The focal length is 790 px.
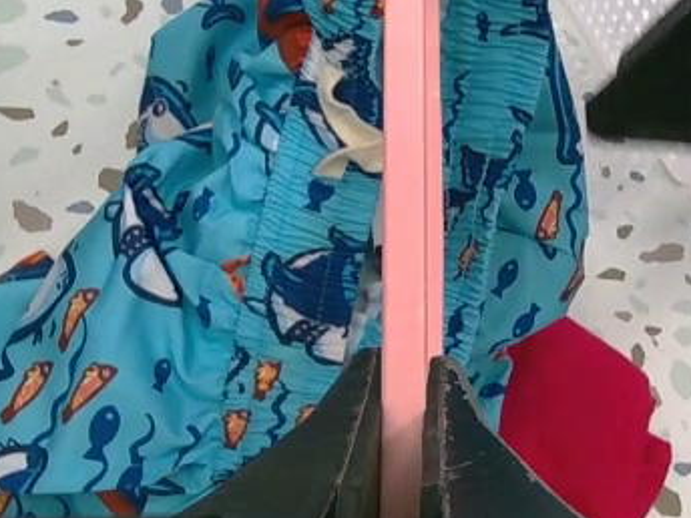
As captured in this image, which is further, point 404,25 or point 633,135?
point 633,135

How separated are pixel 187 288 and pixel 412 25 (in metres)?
0.179

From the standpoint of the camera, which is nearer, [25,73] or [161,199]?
[161,199]

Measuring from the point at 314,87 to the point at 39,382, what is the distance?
0.453 feet

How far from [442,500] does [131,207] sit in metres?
0.232

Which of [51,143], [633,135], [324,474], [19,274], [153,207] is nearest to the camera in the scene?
[324,474]

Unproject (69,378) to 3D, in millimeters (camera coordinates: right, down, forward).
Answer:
(-92, 40, 278)

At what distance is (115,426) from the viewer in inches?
10.80

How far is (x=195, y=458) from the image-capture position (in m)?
0.275

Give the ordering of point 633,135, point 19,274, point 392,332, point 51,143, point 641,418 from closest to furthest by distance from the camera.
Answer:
point 392,332
point 633,135
point 19,274
point 641,418
point 51,143

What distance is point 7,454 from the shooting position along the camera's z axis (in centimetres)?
27.5

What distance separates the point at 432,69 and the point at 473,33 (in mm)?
64

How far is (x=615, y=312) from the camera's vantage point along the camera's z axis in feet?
1.343

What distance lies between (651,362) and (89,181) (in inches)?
11.74

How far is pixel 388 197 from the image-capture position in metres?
0.124

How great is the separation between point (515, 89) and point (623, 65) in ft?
0.112

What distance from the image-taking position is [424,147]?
128 millimetres

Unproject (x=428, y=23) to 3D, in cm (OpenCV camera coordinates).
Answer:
(1.5, -4.3, 14.0)

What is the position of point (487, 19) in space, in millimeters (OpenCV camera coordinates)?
(35, -60, 191)

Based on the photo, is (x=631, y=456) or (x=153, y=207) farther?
(x=631, y=456)

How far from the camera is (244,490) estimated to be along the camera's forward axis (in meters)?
0.088

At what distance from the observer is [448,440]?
0.341ft

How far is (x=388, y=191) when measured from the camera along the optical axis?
0.407 ft
